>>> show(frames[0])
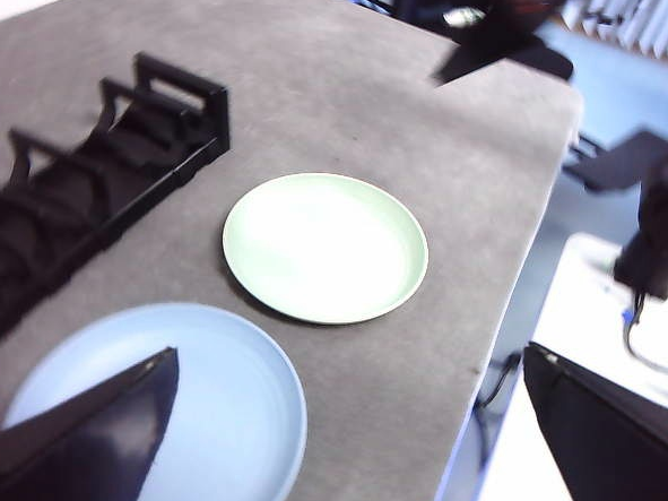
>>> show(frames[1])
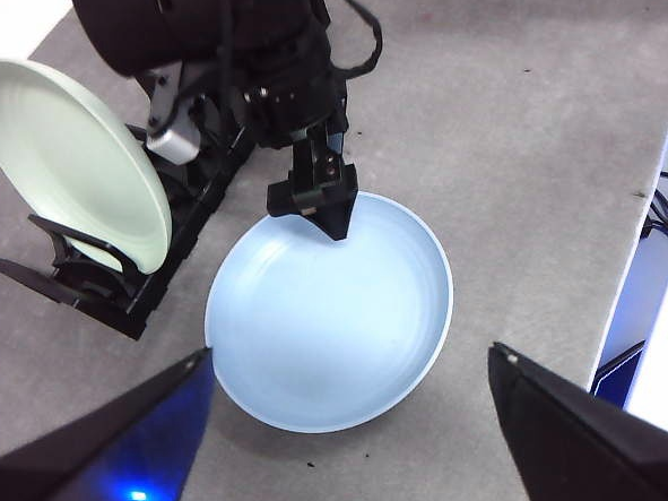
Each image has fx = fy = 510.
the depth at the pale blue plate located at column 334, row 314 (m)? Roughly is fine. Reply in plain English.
I'd estimate 0.41m.
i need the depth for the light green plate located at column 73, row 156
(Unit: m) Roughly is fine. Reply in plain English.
About 0.45m.
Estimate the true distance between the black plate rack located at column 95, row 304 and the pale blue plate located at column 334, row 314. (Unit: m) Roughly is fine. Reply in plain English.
Roughly 0.19m in a straight line.
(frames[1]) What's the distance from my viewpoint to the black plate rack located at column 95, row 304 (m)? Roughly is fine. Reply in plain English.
0.42m or so.
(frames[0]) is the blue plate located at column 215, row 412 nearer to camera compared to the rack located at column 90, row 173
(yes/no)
yes
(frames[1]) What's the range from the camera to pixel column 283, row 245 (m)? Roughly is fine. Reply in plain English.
It's 0.45m away.
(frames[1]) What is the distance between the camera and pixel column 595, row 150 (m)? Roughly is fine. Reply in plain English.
It's about 0.42m away.
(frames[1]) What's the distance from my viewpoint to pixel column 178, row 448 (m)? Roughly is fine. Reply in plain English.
Looks like 0.11m.
